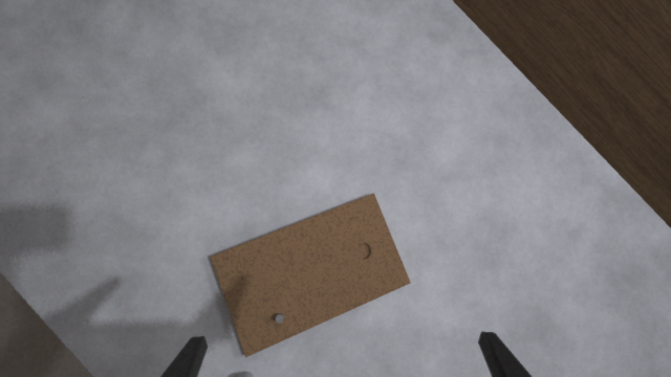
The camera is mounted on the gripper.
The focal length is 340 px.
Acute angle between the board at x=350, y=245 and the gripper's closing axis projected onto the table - 21°
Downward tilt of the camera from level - 78°
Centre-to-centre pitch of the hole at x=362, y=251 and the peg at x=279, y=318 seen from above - 10 cm
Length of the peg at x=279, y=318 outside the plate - 1 cm
